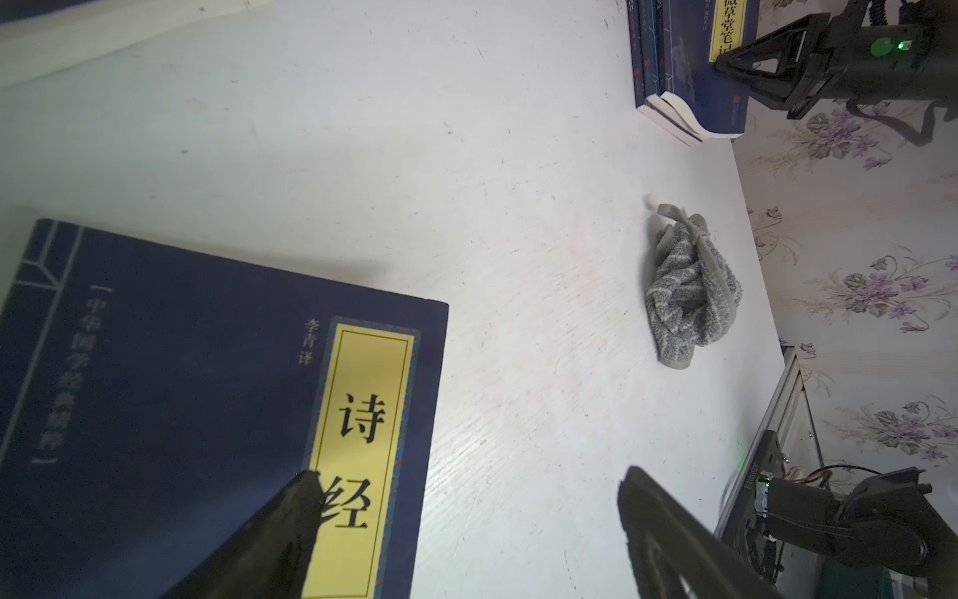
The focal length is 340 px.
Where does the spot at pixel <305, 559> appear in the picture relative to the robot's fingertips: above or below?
below
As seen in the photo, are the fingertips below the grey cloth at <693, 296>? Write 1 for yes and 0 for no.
1
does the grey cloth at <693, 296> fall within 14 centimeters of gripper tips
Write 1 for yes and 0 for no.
0
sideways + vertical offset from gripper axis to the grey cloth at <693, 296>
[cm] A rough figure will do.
right by 20 centimeters / down by 5 centimeters
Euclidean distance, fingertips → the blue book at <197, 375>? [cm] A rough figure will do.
10 centimeters
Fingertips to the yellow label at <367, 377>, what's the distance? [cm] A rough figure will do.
6 centimeters
